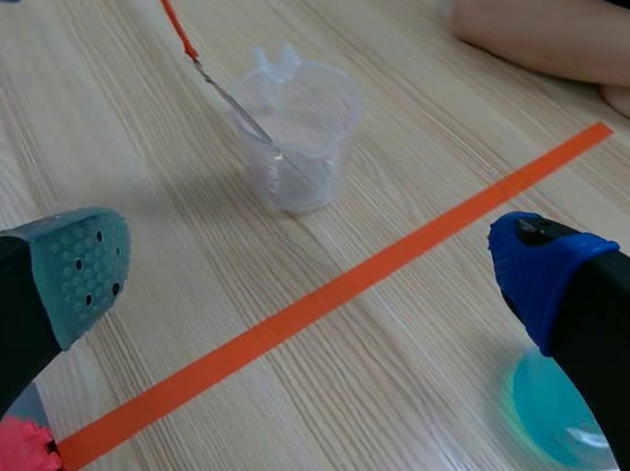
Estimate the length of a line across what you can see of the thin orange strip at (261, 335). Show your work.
Actual size ≈ 53.2 cm
Opposite edges: (63, 460), (601, 124)
Apparent size = sqrt((601 - 63)^2 + (460 - 124)^2) = 634 px
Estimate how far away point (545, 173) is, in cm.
41.4
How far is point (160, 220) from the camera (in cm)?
34.7
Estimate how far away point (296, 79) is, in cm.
34.6
